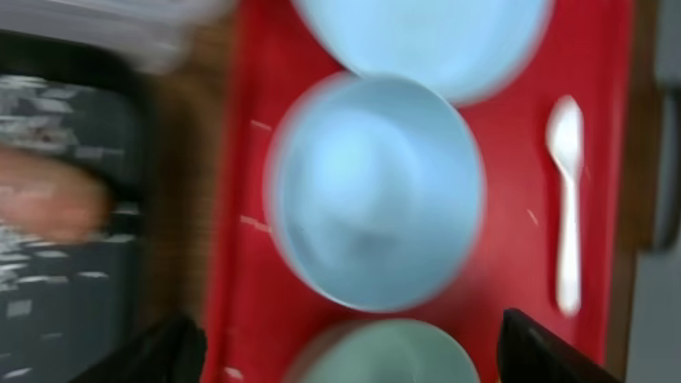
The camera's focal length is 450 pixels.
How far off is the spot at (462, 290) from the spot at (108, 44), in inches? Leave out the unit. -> 10.0
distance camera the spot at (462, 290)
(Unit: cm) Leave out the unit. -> 30.5
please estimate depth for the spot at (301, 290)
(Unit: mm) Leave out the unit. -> 258
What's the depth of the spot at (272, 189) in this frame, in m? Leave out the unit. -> 0.230
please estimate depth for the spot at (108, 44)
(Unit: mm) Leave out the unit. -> 180
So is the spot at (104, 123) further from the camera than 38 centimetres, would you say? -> no
